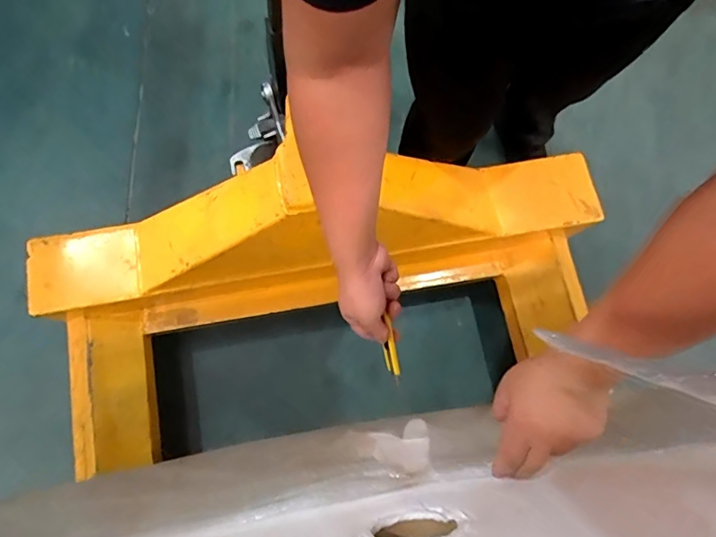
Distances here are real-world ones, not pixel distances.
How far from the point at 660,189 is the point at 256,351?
1187 mm

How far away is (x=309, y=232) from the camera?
0.785 meters

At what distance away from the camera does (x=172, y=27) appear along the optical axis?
1.297 m

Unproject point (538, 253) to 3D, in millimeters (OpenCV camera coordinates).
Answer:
(390, -32, 1079)

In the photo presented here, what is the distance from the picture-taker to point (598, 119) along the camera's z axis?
1.398m

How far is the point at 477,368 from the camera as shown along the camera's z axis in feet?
3.787

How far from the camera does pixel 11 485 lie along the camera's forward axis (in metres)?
0.909

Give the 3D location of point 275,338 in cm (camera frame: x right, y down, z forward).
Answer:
(-20.2, 17.0, 113.6)

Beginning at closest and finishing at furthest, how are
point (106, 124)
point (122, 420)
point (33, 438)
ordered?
point (122, 420)
point (33, 438)
point (106, 124)

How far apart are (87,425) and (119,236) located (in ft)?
1.199

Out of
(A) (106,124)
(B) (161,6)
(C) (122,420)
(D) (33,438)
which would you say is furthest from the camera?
(A) (106,124)

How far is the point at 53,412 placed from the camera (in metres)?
1.016

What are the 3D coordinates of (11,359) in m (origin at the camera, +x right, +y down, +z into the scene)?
(-0.798, 0.209, 1.016)

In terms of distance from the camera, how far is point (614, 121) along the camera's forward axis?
1403mm

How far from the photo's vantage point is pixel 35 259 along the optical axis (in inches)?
32.43

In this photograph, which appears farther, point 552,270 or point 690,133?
point 690,133

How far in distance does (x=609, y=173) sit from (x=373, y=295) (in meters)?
1.177

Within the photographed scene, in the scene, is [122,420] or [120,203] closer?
[122,420]

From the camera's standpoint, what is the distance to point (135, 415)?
0.892 m

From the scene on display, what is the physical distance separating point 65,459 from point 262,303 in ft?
1.823

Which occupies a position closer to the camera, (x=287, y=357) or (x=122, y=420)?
(x=122, y=420)

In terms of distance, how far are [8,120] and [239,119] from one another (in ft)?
2.108

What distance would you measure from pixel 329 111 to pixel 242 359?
2.782ft
